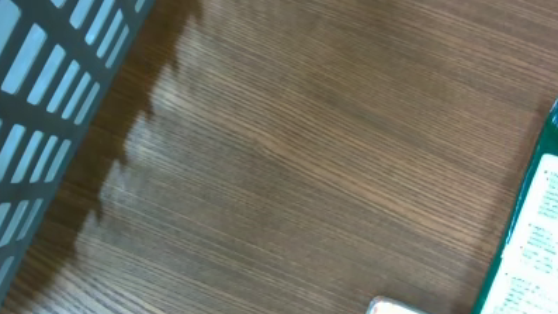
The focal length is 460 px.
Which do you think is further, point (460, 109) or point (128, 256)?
point (460, 109)

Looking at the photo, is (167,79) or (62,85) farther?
(167,79)

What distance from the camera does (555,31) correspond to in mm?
323

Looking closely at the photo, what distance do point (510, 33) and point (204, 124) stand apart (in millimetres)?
213

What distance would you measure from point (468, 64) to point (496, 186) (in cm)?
8.3

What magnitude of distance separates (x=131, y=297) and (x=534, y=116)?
0.291 m

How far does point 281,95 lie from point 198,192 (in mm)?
85

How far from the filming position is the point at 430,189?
0.307 m

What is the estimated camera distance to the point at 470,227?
305 millimetres

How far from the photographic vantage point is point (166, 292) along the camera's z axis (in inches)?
11.44

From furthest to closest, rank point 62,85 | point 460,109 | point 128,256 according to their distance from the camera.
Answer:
point 460,109, point 128,256, point 62,85

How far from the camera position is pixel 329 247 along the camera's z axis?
0.299 metres

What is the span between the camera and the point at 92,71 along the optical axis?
250 mm

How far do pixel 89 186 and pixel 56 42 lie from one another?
0.415ft

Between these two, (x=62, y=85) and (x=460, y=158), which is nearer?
(x=62, y=85)

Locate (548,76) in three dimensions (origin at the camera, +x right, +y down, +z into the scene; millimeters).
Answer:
(176, -52, 319)

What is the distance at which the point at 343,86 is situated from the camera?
312 mm

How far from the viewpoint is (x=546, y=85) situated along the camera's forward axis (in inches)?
12.54

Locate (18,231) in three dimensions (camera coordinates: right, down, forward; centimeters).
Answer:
(-15.6, 4.5, 25.8)

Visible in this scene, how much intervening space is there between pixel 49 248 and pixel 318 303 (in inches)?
7.17

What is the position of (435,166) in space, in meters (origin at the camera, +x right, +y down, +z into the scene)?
(0.101, 0.007, 0.309)

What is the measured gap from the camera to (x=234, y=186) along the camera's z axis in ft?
0.987

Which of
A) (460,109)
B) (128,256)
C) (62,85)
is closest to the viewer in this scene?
(62,85)
